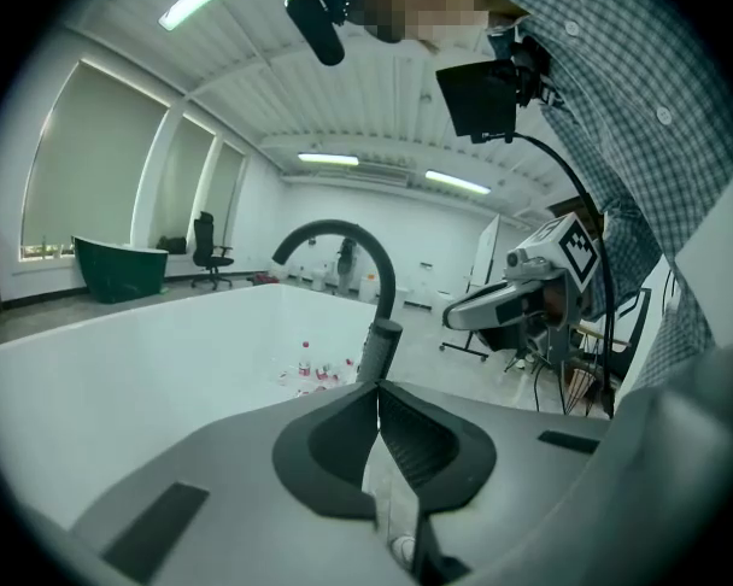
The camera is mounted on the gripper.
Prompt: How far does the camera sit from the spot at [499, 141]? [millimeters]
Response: 1743

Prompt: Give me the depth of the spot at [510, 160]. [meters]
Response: 2.017

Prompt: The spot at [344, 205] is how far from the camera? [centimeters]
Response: 423.1

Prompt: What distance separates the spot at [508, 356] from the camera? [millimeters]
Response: 2130

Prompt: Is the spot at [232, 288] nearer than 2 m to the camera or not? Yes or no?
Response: No.

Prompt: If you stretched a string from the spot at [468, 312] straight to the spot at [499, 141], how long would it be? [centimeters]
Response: 321.0

